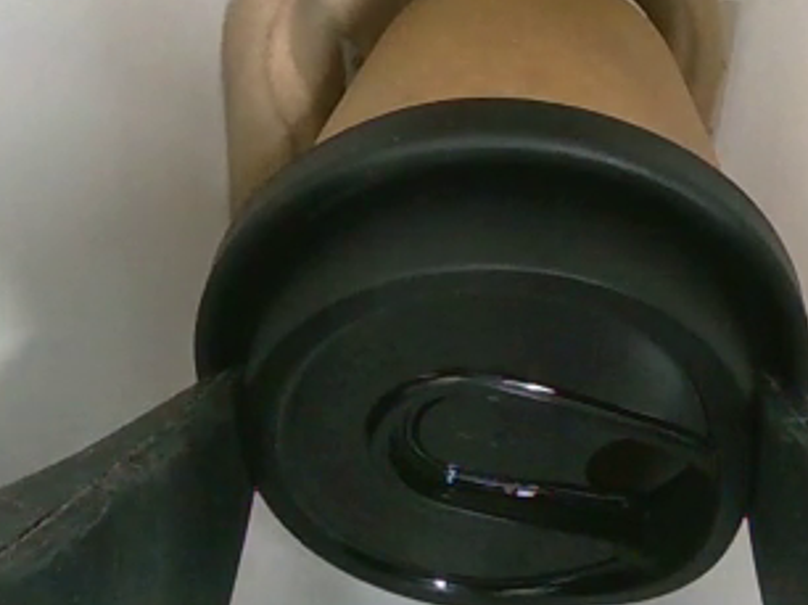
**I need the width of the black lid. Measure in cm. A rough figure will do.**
8 cm

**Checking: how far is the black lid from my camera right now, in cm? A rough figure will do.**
13 cm

